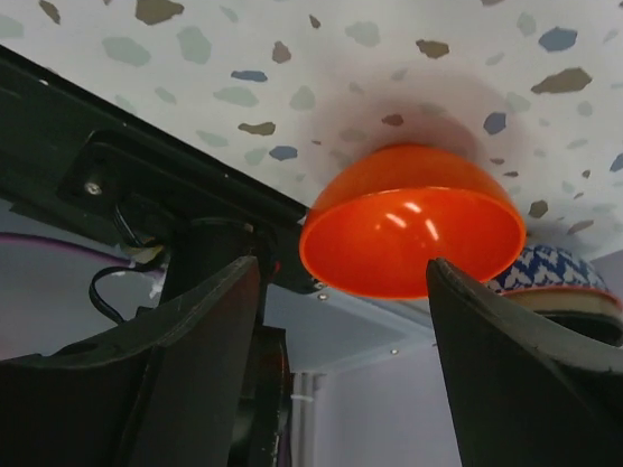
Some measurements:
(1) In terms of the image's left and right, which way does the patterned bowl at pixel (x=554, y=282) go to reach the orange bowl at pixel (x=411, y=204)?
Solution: Left.
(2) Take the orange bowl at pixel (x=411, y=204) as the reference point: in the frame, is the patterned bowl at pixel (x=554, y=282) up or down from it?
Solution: Down.
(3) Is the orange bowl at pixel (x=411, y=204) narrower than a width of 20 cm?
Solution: Yes.
